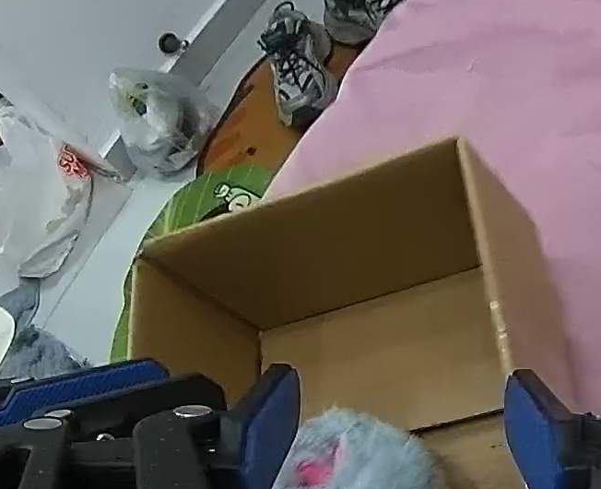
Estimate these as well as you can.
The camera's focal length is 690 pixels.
What's the depth of the spot at (53, 316) in this frame, in cm?
123.0
Range to the spot at (492, 405), in cm?
26.2
Depth estimate for the spot at (270, 86), please. Give it in cm.
122.1
What distance is the spot at (195, 316) from the camera at, in cm?
30.5
